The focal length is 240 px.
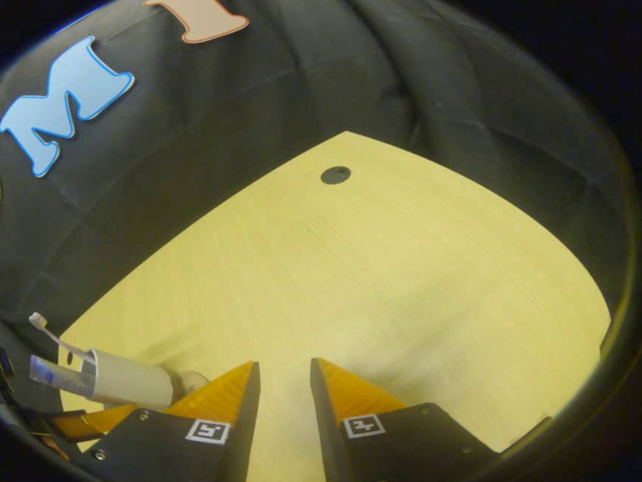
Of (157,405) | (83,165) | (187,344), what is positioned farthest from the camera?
(83,165)

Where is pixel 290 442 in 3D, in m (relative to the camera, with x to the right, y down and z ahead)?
(-0.016, 0.219, 0.158)

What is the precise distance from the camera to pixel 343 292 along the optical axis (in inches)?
10.58

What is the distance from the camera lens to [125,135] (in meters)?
0.34

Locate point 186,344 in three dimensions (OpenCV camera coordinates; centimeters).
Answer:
(-18.6, 16.3, 27.5)

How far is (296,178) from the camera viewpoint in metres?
0.47

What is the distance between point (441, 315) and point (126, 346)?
1.660ft

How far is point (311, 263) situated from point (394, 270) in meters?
0.11

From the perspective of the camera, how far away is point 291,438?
6.34 inches

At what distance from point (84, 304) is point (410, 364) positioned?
0.92m

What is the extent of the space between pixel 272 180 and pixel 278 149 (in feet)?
0.41

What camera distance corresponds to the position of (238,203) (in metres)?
0.48

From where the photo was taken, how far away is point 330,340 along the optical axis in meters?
0.23

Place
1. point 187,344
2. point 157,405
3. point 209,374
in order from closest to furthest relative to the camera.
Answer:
point 157,405
point 209,374
point 187,344

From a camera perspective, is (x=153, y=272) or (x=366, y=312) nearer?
(x=366, y=312)

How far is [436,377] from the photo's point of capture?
17.3 centimetres

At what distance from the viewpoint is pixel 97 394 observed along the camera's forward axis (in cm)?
10.8

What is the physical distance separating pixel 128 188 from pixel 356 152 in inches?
19.85

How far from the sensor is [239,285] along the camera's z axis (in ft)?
1.06

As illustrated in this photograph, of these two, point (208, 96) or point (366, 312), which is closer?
point (366, 312)

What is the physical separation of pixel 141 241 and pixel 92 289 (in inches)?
11.39

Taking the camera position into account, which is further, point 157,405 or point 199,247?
point 199,247

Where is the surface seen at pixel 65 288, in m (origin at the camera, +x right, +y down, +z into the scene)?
(-0.785, 0.134, 0.425)
